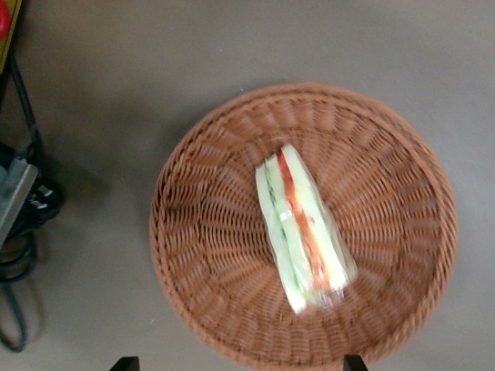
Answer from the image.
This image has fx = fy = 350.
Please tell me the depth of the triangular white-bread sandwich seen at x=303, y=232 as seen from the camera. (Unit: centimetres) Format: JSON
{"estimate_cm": 28.7}
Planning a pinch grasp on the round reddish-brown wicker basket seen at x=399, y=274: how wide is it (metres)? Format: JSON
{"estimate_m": 0.292}
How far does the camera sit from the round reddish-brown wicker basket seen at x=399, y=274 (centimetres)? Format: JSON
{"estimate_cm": 37.9}
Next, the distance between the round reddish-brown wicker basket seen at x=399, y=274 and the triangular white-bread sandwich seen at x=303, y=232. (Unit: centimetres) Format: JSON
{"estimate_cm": 14.8}
